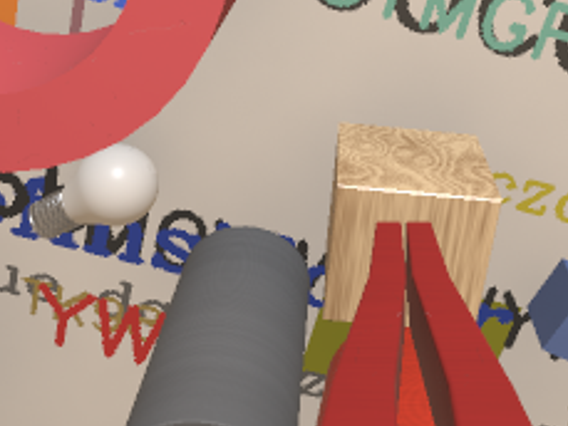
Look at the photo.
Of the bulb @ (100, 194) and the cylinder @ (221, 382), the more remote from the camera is the bulb.
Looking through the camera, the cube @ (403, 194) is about 6.9 in away.
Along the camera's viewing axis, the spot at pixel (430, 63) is 7.8 in out.
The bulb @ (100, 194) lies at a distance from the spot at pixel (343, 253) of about 2.6 in.
